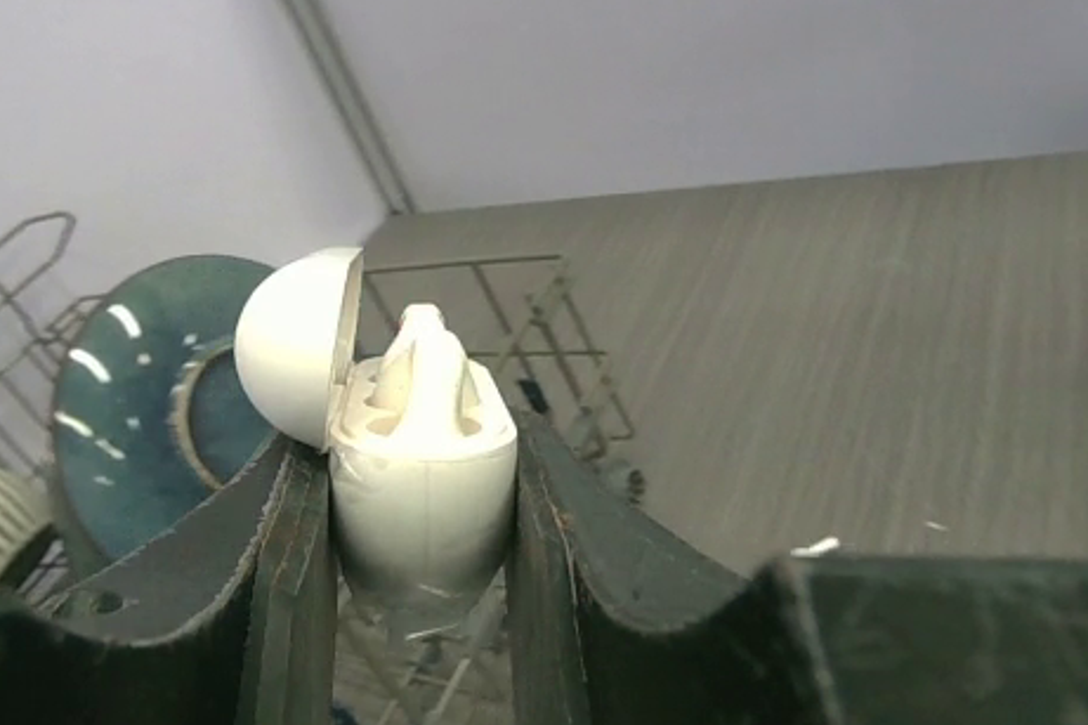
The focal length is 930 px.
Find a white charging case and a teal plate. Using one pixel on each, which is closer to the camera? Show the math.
White charging case: pixel (411, 423), depth: about 11.2 cm
Teal plate: pixel (154, 423), depth: about 49.4 cm
Depths: 11.2 < 49.4
Answer: white charging case
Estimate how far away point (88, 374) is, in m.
0.489
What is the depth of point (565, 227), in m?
0.857
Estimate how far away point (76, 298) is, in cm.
78.9
